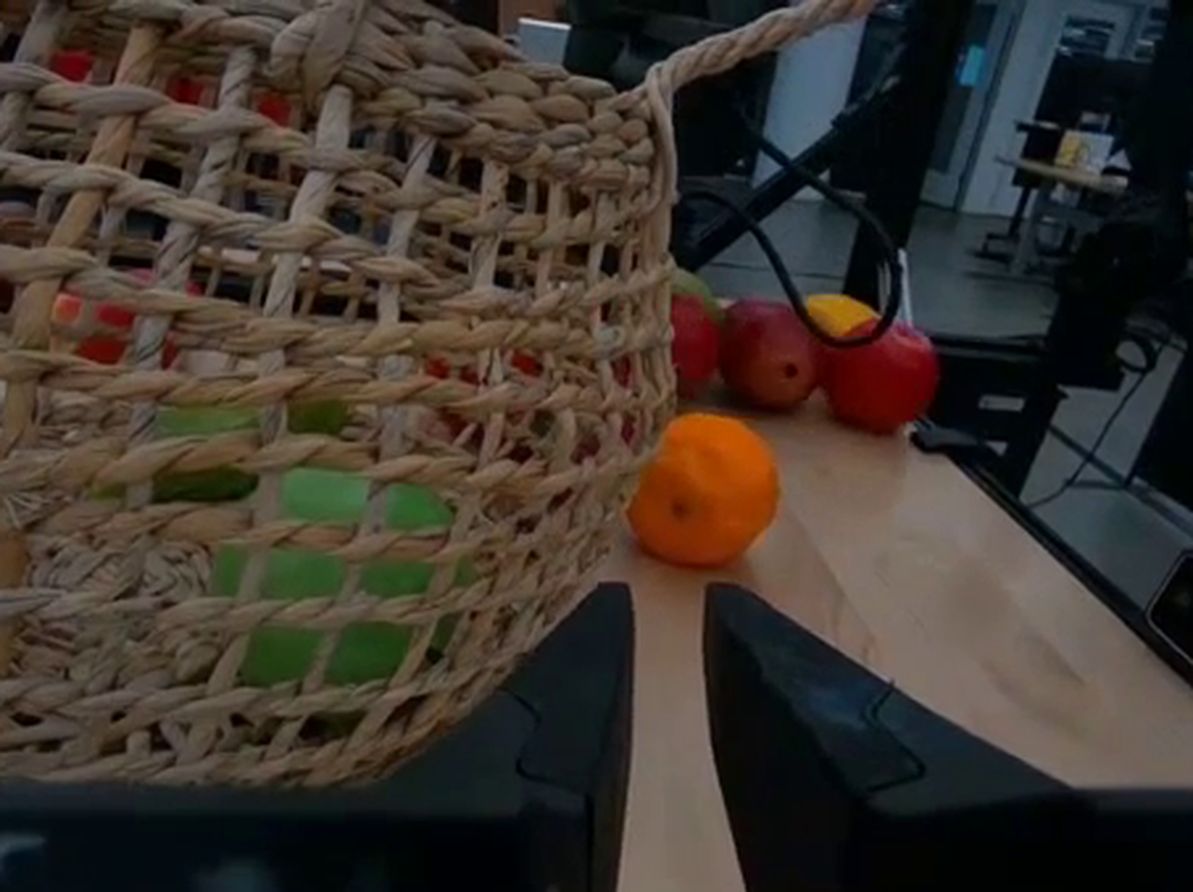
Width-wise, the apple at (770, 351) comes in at 2.8 inches.
